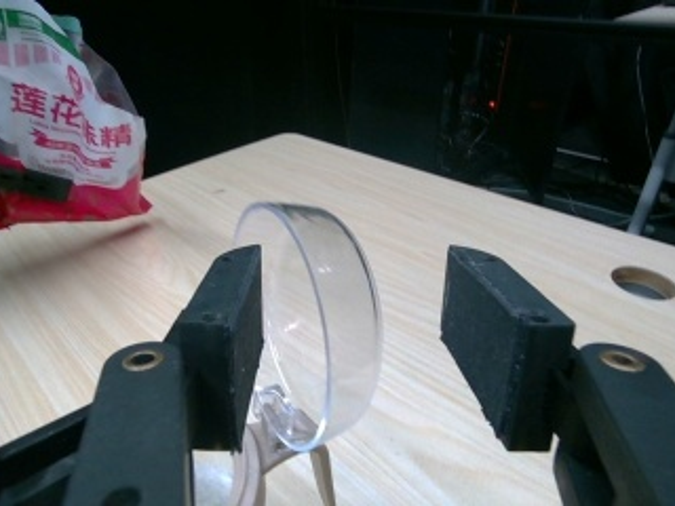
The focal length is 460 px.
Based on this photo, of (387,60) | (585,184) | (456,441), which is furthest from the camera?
(585,184)

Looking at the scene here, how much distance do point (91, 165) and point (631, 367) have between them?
43.1cm

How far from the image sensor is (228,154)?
0.670 meters

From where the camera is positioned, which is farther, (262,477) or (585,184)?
(585,184)

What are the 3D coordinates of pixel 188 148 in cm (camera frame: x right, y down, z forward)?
(-47.8, -33.6, 144.6)

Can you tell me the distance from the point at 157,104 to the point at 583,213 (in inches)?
60.84

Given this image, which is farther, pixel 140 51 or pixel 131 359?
pixel 140 51

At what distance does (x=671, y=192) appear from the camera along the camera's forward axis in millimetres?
1551

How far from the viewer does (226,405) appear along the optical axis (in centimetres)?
7.3

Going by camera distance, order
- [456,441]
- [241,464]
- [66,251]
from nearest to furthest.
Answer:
[241,464], [456,441], [66,251]

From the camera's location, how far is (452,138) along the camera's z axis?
186.3 cm

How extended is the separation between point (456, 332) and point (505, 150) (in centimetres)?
204.0

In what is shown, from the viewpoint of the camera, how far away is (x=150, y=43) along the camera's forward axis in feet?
4.002

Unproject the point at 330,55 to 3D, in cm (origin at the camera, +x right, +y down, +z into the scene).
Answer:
(-2.7, -67.2, 155.7)

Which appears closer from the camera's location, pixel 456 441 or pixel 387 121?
pixel 456 441

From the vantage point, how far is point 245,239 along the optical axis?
0.543 feet

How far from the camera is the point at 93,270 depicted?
423 mm

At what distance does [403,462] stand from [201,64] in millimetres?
1392

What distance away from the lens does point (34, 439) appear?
0.200ft

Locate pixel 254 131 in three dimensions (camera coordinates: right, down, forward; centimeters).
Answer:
(-30.5, -44.2, 165.4)

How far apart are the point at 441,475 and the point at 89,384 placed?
23.8 cm

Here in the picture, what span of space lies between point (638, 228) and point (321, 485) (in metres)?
1.649

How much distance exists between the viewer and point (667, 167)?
1.410m
